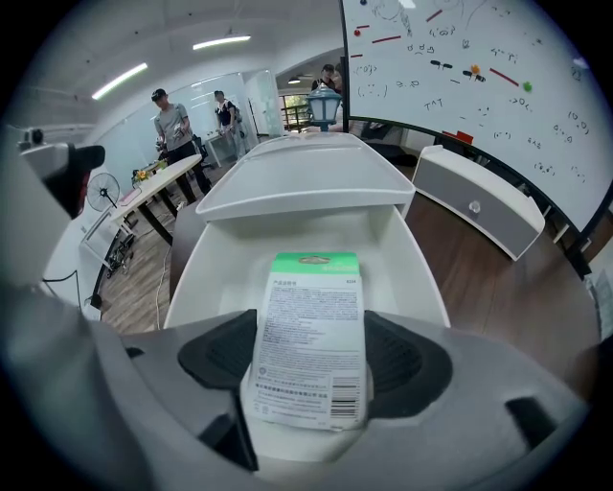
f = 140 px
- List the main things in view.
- Package, gripper, drawers, whiteboard, people, table, fan, ceiling lights
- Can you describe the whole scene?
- A gripper holds a package with a green top over an open white drawer in a bright indoor room. A large whiteboard with writing and magnets stands on the right. People are standing in the background, and there is a table and a fan on the left.
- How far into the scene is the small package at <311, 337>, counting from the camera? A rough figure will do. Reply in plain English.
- Around 0.08 m.
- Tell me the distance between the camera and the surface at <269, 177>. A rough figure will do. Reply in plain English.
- Approximately 0.15 m.
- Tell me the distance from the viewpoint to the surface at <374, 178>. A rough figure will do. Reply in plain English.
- The depth is 0.12 m.
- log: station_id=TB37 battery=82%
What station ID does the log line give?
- The station ID is TB37.
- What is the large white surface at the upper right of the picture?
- It is a whiteboard with handwriting and magnets on it.
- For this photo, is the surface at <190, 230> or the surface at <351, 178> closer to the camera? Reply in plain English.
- The surface at <351, 178> sits closer.
